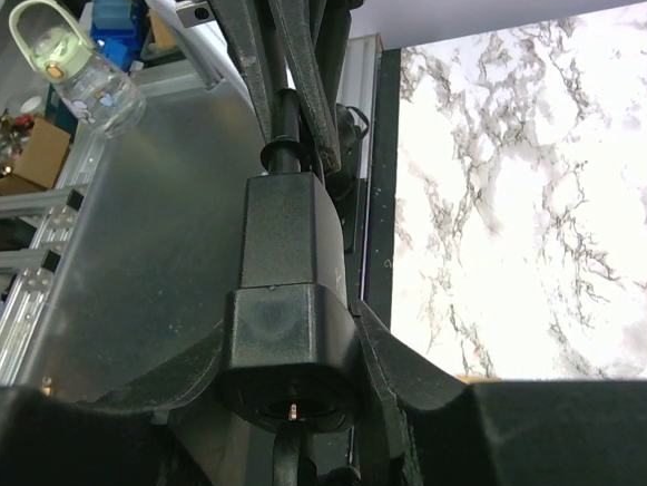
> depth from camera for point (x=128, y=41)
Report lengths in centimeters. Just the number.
199.7
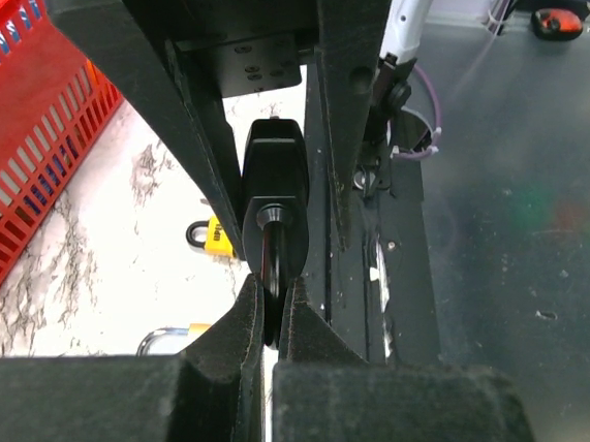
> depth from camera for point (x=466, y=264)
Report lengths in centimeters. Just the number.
49.3
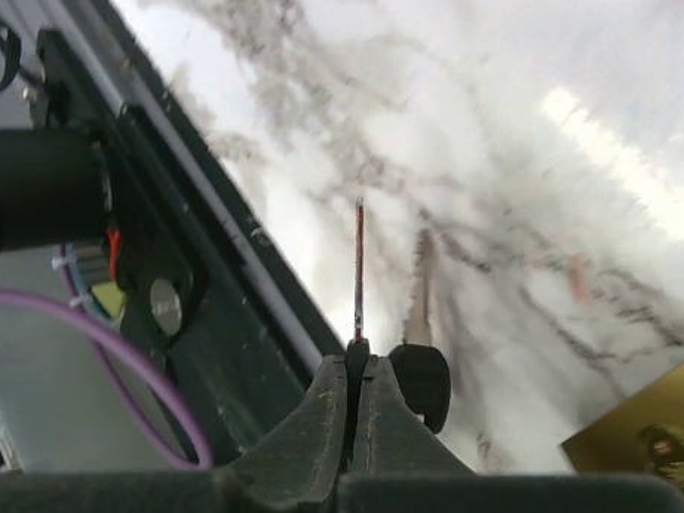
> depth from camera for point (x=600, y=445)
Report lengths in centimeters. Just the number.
13.6
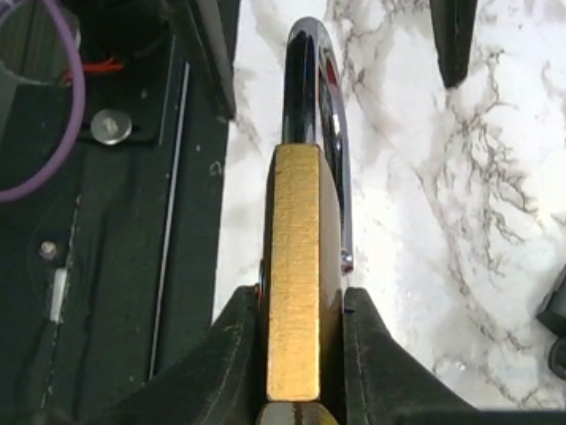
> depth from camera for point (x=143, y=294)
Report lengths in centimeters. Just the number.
42.6
